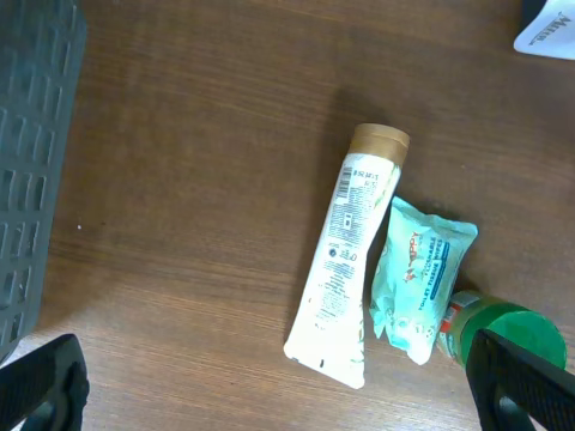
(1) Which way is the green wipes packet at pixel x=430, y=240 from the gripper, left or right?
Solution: Hmm, right.
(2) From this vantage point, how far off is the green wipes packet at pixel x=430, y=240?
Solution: That's 0.321 metres.
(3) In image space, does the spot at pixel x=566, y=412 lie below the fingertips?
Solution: Yes.
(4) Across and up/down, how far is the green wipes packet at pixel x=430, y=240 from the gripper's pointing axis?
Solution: It's 0.125 metres to the right and 0.086 metres down in the gripper's frame.
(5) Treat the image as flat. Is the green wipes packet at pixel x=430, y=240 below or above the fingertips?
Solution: In the image, the green wipes packet at pixel x=430, y=240 is above the fingertips.
